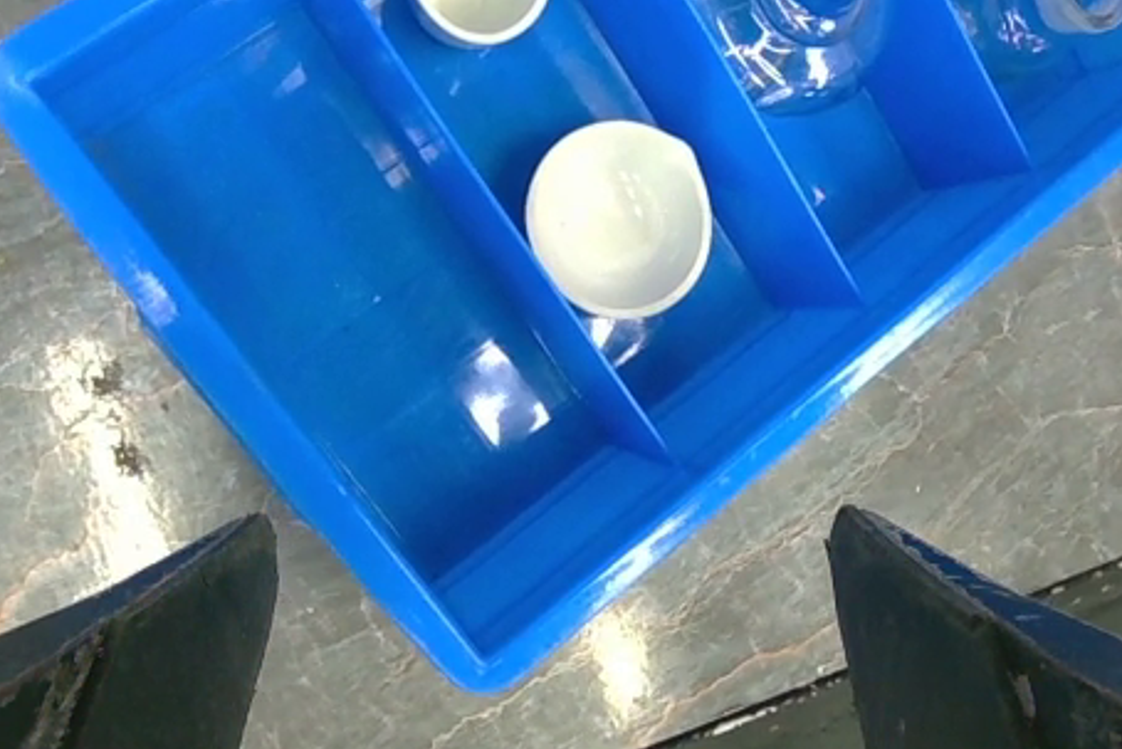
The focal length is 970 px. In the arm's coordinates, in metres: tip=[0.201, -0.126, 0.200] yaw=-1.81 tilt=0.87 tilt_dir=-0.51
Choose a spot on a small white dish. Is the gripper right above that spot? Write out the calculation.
Small white dish: at (616, 196)
Where the gripper would land: (390, 437)
Error right in the picture ~ 0.073 m
Error up in the picture ~ 0.081 m
Picture right, in the arm's axes = (cos(yaw), sin(yaw)) = (cos(-1.81), sin(-1.81)) = (-0.237, -0.972)
Picture up, in the arm's axes = (-sin(yaw), cos(yaw)) = (0.972, -0.237)
Move = error right * picture right + error up * picture up = 0.073 * (-0.237, -0.972) + 0.081 * (0.972, -0.237) = (0.061, -0.090) m
Goal = tip + move = (0.201, -0.126) + (0.061, -0.090) = (0.262, -0.216) m
Length of the move = sqrt(0.061**2 + (-0.090)**2) = 0.109 m
Lined up (within 0.02 m)? 0.109 >= 0.02, so no
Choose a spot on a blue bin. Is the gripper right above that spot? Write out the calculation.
Blue bin: at (292, 171)
Where the gripper would land: (390, 437)
Error right in the picture ~ -0.031 m
Error up in the picture ~ 0.087 m
Picture right, in the arm's axes = (cos(yaw), sin(yaw)) = (cos(-1.81), sin(-1.81)) = (-0.237, -0.972)
Picture up, in the arm's axes = (-sin(yaw), cos(yaw)) = (0.972, -0.237)
Move = error right * picture right + error up * picture up = -0.031 * (-0.237, -0.972) + 0.087 * (0.972, -0.237) = (0.092, 0.010) m
Goal = tip + move = (0.201, -0.126) + (0.092, 0.010) = (0.293, -0.116) m
Length of the move = sqrt(0.092**2 + 0.010**2) = 0.093 m
Lined up (within 0.02 m)? 0.093 >= 0.02, so no
